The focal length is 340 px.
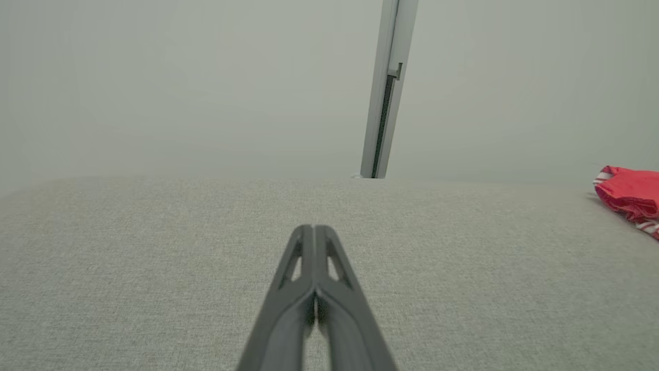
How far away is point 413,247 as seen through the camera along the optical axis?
33.3 cm

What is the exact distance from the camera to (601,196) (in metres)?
0.49

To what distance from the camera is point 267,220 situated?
362 millimetres

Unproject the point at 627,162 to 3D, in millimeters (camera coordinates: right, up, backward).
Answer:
(745, 59, -851)

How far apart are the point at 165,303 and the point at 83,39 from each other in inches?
26.68

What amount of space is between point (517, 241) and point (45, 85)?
0.90 m

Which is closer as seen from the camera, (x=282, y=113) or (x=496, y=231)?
(x=496, y=231)

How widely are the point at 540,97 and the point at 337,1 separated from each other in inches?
19.29

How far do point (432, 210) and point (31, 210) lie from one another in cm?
46.1

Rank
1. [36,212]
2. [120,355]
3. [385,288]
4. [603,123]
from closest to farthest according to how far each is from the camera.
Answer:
[120,355] → [385,288] → [36,212] → [603,123]

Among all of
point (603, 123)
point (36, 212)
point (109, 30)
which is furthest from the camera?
point (603, 123)

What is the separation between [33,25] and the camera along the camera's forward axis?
65.5cm

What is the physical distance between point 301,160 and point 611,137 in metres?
0.75

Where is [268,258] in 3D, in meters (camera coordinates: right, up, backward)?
(-0.054, -0.066, -0.301)

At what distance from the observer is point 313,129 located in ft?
2.58

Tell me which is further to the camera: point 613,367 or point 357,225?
point 357,225

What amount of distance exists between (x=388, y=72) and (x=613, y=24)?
477 millimetres

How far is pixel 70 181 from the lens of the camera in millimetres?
447

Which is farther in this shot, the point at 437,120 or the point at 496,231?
the point at 437,120

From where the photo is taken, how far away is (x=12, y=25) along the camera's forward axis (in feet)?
2.13

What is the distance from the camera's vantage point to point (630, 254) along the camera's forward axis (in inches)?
14.12

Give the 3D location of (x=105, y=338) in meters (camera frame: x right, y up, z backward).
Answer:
(-0.150, -0.103, -0.216)

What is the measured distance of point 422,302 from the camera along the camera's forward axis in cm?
26.7
